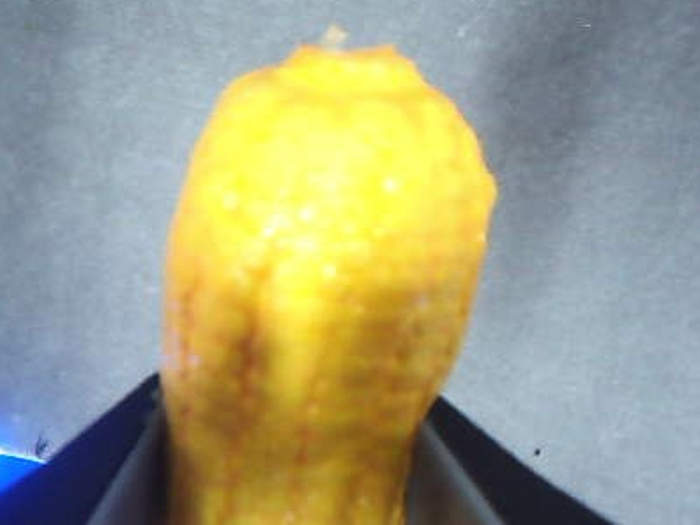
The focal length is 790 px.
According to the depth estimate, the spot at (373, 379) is 10.1 cm from the camera.
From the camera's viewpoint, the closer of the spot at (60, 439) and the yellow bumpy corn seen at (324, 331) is the yellow bumpy corn seen at (324, 331).
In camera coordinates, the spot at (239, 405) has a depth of 10.1 cm.
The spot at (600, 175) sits 33.3 cm from the camera.
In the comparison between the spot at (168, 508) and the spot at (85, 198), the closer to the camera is the spot at (168, 508).
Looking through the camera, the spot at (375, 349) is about 9.9 cm away.
